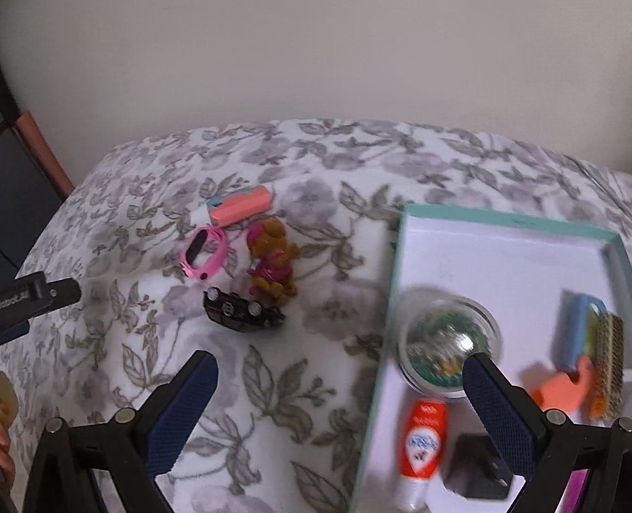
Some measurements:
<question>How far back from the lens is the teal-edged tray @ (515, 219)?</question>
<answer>219 mm</answer>
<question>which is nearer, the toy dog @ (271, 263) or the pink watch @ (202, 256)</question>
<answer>the toy dog</answer>
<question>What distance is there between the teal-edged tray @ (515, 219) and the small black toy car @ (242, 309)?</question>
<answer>246 mm</answer>
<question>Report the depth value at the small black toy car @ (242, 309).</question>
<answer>224 mm</answer>
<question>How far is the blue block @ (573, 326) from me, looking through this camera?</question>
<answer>157 mm</answer>
